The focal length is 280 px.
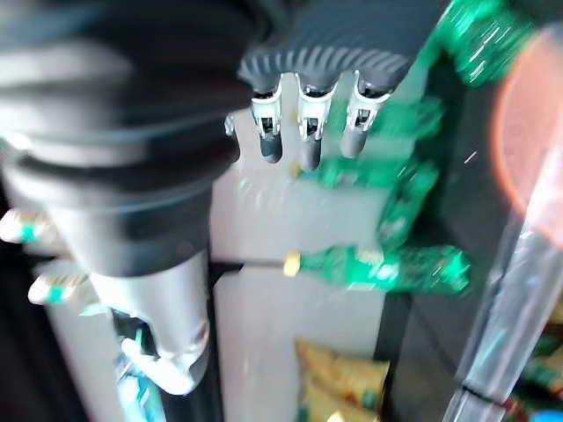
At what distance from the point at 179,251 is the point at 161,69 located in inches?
1.75

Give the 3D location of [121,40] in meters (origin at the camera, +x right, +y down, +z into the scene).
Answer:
(-0.023, -0.029, 0.043)

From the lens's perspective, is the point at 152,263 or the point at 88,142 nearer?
the point at 88,142

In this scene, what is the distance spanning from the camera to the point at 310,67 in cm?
8.3

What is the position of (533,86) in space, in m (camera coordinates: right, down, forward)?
(0.268, -0.140, 0.277)

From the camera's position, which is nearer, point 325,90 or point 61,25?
point 61,25

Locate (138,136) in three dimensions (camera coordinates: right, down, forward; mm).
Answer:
(-25, -17, 53)

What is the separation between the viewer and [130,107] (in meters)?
0.05

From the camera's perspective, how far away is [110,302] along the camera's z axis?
0.08 meters

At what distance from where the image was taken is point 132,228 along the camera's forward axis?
0.06 metres

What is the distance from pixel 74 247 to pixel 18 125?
31 millimetres

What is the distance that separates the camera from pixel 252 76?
90 mm

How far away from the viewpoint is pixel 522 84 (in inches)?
11.32

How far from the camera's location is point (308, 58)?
0.257ft

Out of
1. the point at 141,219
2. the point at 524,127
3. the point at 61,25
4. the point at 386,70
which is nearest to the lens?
the point at 61,25

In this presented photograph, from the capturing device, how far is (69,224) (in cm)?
6.3

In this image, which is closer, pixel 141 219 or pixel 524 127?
pixel 141 219

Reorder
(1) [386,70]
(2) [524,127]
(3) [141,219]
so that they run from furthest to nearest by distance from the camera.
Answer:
(2) [524,127] > (1) [386,70] > (3) [141,219]

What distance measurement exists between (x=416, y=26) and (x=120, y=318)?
11.7 cm

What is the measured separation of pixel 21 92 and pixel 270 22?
0.05m

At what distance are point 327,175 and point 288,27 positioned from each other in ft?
1.61

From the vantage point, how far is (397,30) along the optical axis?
71mm
